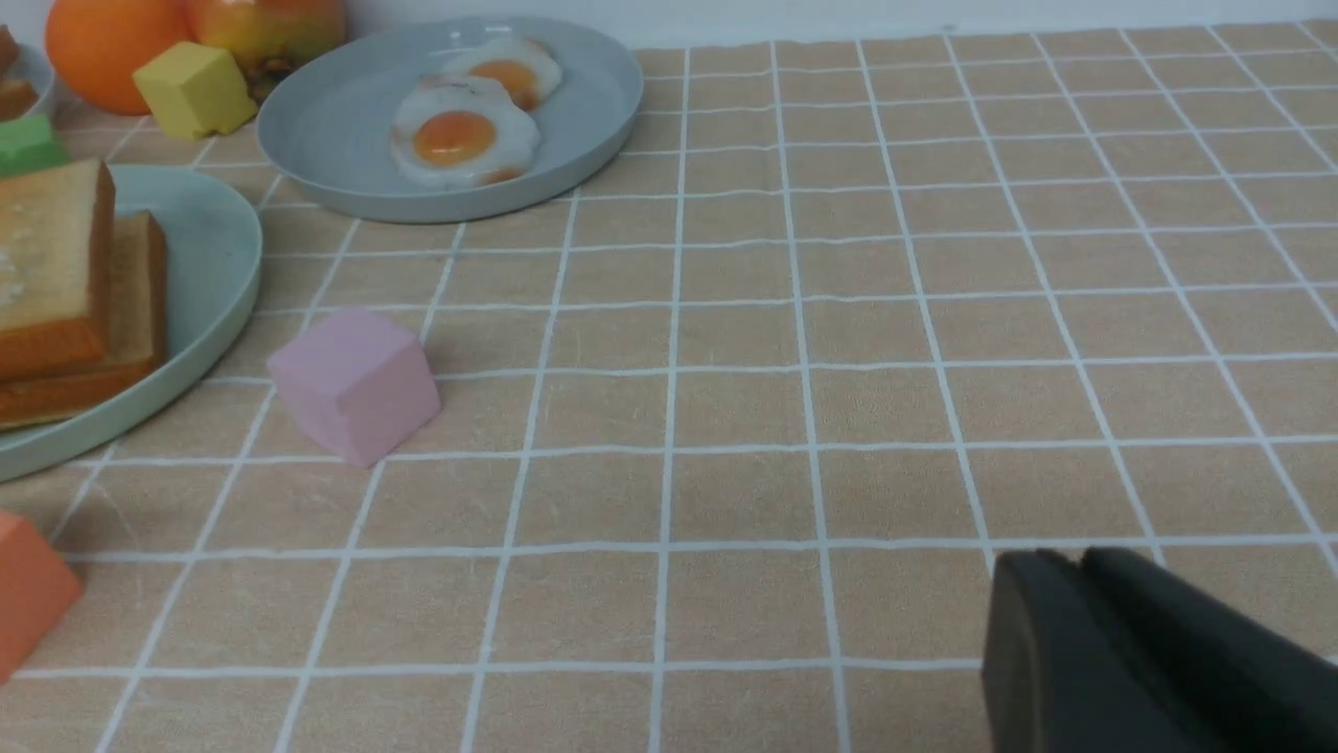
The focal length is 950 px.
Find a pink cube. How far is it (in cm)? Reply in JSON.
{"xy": [350, 372], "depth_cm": 29.8}
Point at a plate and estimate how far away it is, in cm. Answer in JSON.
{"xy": [322, 127], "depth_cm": 47.9}
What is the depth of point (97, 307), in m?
0.309
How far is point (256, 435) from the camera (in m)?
0.329
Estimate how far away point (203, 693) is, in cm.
25.7
